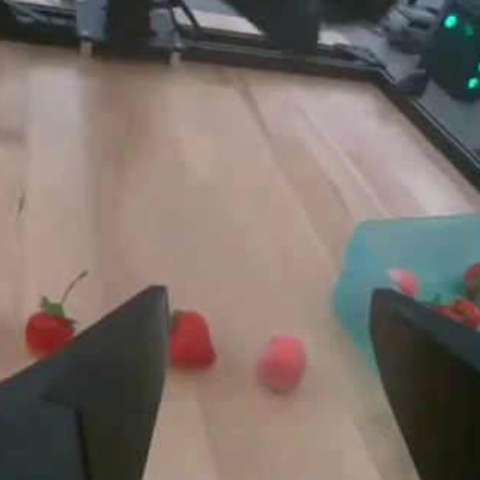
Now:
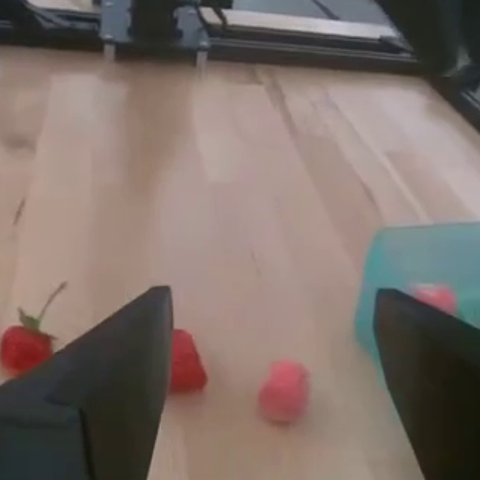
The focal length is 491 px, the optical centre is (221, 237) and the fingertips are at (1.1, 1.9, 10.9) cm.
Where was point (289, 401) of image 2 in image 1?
[287, 373]
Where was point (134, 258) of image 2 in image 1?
[131, 246]
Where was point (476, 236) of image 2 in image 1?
[431, 230]
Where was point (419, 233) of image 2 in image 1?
[387, 227]
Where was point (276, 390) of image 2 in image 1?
[275, 363]
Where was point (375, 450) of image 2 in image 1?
[357, 409]
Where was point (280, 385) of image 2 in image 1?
[279, 359]
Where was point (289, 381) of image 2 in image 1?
[287, 355]
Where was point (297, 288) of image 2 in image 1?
[281, 273]
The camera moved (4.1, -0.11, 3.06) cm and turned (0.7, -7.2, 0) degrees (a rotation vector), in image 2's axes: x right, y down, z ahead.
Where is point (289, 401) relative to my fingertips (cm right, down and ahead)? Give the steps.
Same point in image 1: (287, 373)
Lens distortion: small
Without the rotation = (287, 373) rotated by (-0.7, 7.2, 0) degrees = (352, 383)
Disparity in x = 352 - 289 = 63 px
Pixels from centre = 352 - 221 = 131 px
Depth = (focal length · move right - pixels from centre · move ahead) / disparity = (491 · 4.1 - 131 · 3.06) / 63 = (2013.1 - 400.86) / 63 = 1612.24 / 63 = 25.6 cm
Right of the camera = (x - centre x) · depth / focal length = (289 - 221) · 25.6 / 491 = 3.5 cm
Down from the camera = (y - centre y) · depth / focal length = (401 - 237) · 25.6 / 491 = 8.6 cm
Offset = (right, down, depth) - fingertips = (3.5, 8.6, 25.6) - (1.1, 1.9, 10.9) = (2.4, 6.7, 14.7) cm
Would closing now pinch that exact spot? no
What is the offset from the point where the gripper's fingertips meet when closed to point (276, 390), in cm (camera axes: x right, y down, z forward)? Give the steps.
Same point in image 1: (275, 363)
Lens distortion: small
Without the rotation = (275, 363) rotated by (-0.7, 7.2, 0) degrees = (339, 372)
Disparity in x = 339 - 276 = 63 px
Pixels from centre = 339 - 221 = 118 px
Depth = (focal length · move right - pixels from centre · move ahead) / disparity = (491 · 4.1 - 118 · 3.06) / 63 = (2013.1 - 361.08) / 63 = 1652.02 / 63 = 26.2 cm
Right of the camera = (x - centre x) · depth / focal length = (276 - 221) · 26.2 / 491 = 2.9 cm
Down from the camera = (y - centre y) · depth / focal length = (390 - 237) · 26.2 / 491 = 8.2 cm
Offset = (right, down, depth) - fingertips = (2.9, 8.2, 26.2) - (1.1, 1.9, 10.9) = (1.8, 6.3, 15.3) cm
Would closing now pinch that exact spot? no
